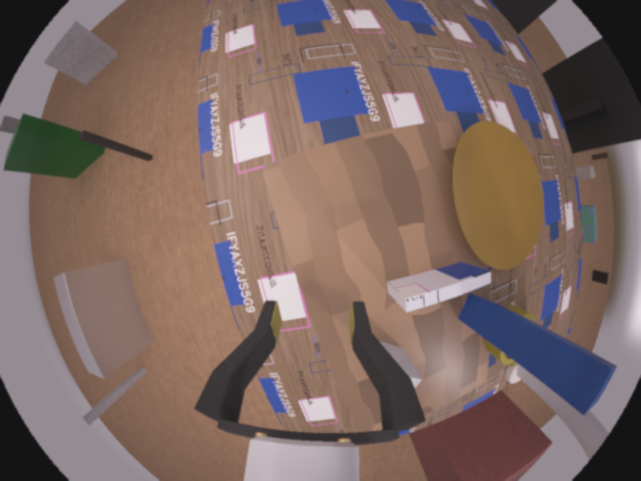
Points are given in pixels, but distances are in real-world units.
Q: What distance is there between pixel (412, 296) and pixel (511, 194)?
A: 26.1 centimetres
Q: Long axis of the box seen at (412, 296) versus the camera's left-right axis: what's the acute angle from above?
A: 11 deg
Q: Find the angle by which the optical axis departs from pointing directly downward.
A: 5 deg
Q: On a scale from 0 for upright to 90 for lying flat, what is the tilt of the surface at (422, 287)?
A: 0 deg
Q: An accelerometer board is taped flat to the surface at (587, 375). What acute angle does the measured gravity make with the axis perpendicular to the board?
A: 90 deg
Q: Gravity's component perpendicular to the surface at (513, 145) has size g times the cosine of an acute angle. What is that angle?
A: 22 deg
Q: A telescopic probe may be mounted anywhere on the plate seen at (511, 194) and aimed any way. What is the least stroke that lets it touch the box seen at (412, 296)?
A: 1.8 centimetres
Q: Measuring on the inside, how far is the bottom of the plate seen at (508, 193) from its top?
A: 1.5 centimetres
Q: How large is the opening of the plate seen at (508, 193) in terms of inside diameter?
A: 23.1 centimetres
